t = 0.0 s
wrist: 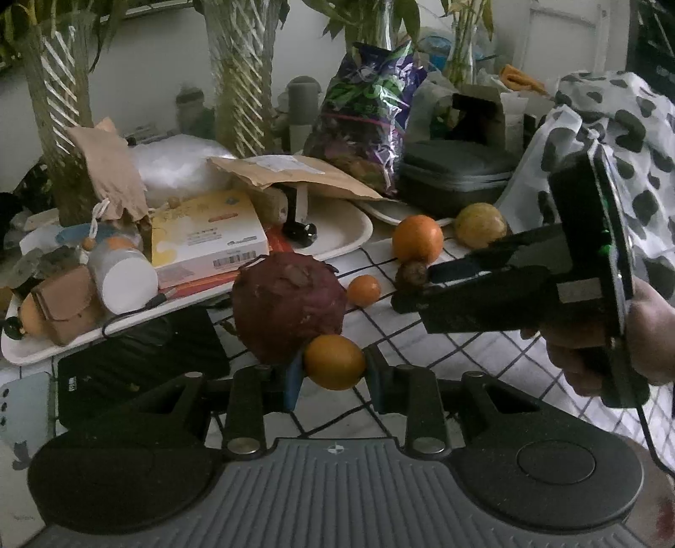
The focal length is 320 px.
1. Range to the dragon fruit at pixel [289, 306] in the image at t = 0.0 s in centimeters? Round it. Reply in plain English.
It's 18 cm away.
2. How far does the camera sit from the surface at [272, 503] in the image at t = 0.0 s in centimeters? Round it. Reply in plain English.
Maybe 4 cm.
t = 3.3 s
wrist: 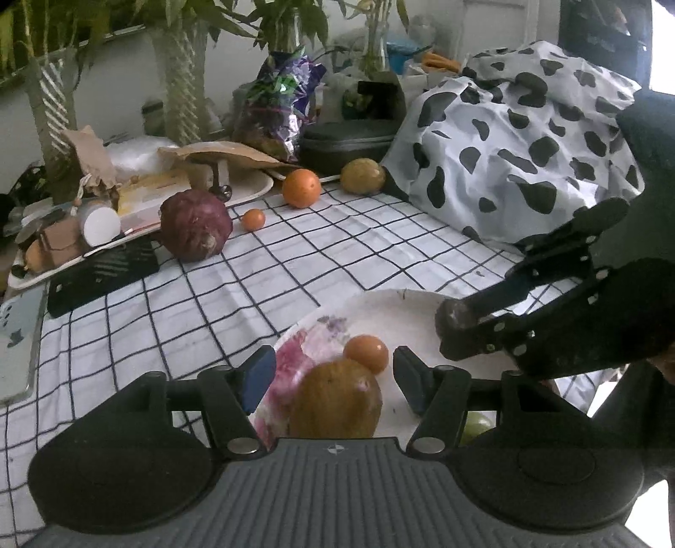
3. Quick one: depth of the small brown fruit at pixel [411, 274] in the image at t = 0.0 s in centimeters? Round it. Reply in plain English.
27 cm, roughly.
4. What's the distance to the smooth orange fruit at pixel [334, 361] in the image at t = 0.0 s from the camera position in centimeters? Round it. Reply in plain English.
Roughly 14 cm.
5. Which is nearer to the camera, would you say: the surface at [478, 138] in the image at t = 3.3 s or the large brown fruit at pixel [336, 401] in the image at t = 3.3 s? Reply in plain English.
It's the large brown fruit at pixel [336, 401] in the image at t = 3.3 s.
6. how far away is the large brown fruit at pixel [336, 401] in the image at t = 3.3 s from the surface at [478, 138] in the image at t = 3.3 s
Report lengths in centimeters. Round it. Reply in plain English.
About 47 cm.
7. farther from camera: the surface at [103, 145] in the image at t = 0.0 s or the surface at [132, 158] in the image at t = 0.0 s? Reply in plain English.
The surface at [132, 158] in the image at t = 0.0 s is further away.
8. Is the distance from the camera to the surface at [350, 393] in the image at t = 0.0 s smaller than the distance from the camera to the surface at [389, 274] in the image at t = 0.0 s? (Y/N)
Y
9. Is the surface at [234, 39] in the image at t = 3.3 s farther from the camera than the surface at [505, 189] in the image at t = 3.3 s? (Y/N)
Y
